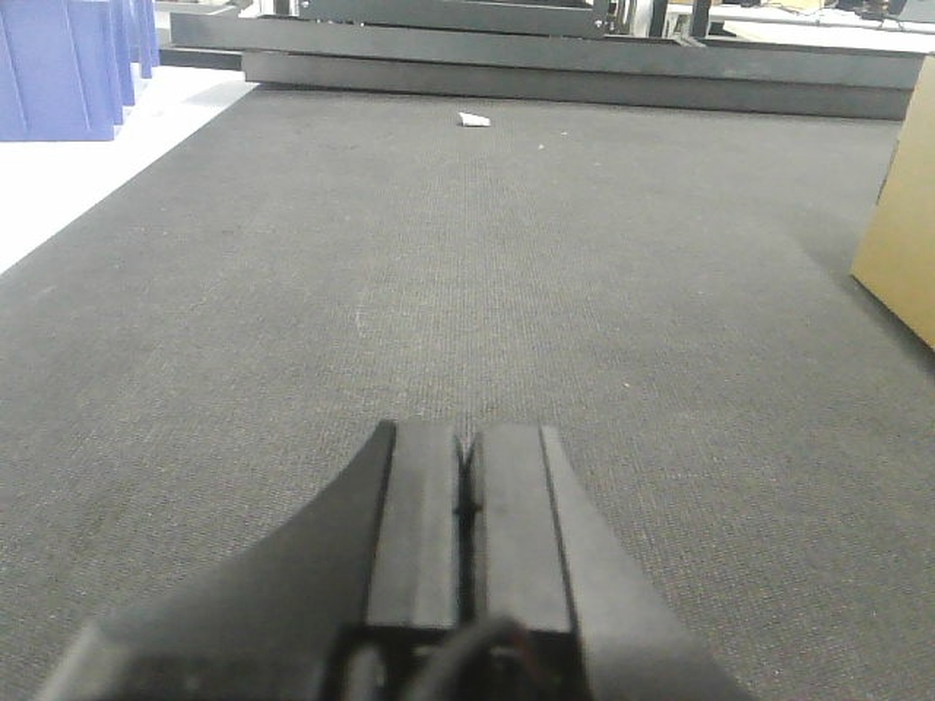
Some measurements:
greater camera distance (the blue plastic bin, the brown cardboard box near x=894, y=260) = the blue plastic bin
